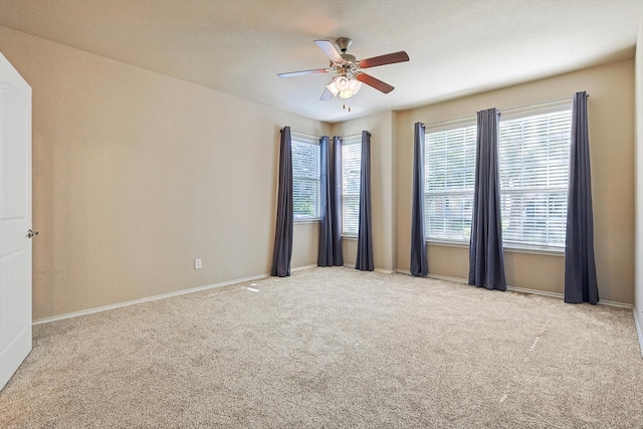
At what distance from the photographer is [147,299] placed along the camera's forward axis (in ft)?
12.5

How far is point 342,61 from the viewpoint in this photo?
299 cm

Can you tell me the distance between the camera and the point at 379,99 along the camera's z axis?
482cm

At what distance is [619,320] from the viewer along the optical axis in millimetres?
3135

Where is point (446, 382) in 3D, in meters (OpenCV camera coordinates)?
(0.76, 1.03, 2.05)

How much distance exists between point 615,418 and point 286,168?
441 cm

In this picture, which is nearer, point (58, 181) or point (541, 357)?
point (541, 357)

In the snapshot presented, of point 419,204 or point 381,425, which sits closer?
point 381,425

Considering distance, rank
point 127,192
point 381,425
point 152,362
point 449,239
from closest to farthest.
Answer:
point 381,425 < point 152,362 < point 127,192 < point 449,239

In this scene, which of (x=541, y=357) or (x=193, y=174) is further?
(x=193, y=174)

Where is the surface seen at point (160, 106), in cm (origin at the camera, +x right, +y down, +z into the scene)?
(-189, -126, 392)

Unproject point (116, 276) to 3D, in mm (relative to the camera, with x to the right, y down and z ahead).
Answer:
(-2208, 669, 3598)

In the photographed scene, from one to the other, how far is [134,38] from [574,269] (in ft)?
16.7

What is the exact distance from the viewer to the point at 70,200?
129 inches

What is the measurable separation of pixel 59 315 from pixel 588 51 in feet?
18.9

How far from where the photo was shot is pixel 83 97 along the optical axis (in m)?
3.36

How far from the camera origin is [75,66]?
3305 mm

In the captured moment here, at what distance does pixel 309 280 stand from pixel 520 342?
279 centimetres

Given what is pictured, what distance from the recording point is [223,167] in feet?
15.0

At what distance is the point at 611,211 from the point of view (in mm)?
3637

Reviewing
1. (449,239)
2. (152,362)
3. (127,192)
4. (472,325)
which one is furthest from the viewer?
(449,239)

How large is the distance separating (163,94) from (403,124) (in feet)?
11.6

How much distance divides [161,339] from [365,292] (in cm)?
236
